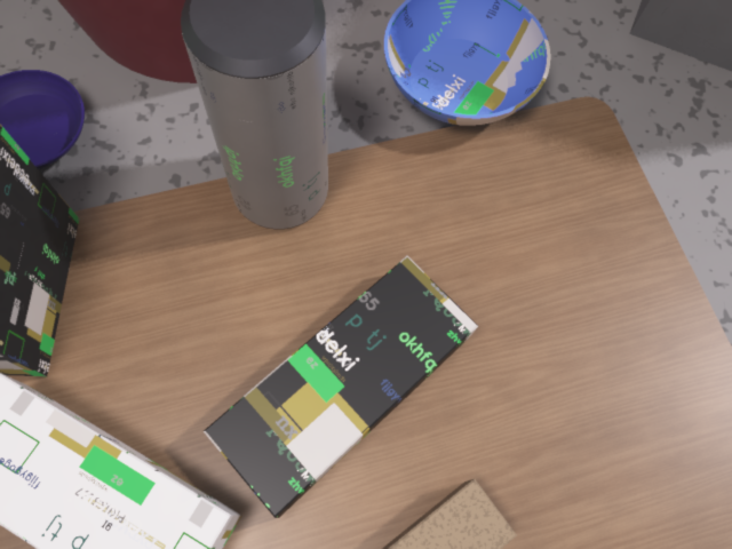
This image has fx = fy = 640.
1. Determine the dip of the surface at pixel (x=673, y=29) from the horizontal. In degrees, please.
about 90 deg
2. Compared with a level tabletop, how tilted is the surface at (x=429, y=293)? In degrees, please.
about 0 deg
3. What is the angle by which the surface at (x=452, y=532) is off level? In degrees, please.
about 0 deg
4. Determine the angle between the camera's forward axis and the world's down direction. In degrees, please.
about 21 deg
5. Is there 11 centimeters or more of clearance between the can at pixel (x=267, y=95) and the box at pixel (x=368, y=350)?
no
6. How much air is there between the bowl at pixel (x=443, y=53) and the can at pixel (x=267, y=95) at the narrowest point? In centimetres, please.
about 6 centimeters
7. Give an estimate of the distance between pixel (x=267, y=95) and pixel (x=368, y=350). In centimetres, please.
about 13 centimeters
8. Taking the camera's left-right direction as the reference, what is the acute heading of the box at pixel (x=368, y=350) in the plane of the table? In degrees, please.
about 43 deg
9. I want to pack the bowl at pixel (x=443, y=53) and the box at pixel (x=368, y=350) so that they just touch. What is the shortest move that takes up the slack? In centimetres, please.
about 8 centimeters
